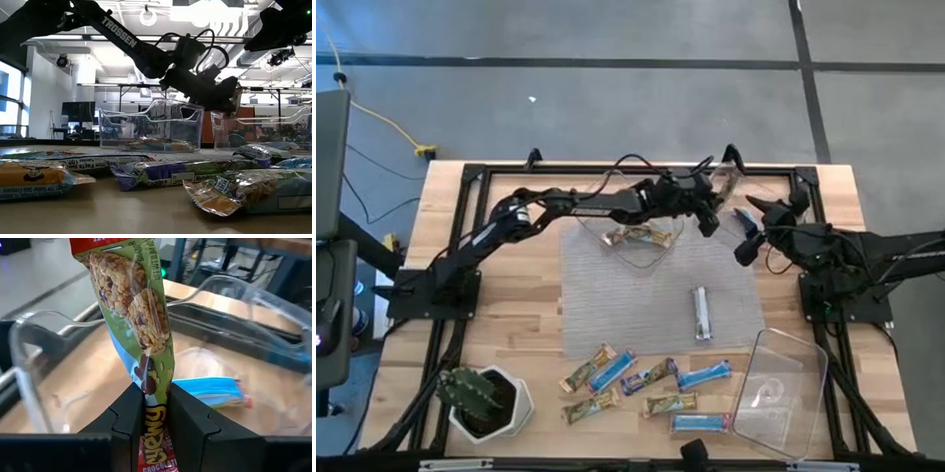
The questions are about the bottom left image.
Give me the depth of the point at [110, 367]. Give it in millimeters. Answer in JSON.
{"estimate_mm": 283}
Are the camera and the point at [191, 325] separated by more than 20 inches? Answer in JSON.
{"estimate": false}
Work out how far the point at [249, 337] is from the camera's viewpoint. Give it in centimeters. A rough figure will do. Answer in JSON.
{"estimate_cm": 35}
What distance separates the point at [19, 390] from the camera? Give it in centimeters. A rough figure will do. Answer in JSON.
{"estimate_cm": 22}
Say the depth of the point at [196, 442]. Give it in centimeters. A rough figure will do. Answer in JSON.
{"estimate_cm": 6}
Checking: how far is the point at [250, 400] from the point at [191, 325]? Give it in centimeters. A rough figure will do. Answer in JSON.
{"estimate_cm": 15}
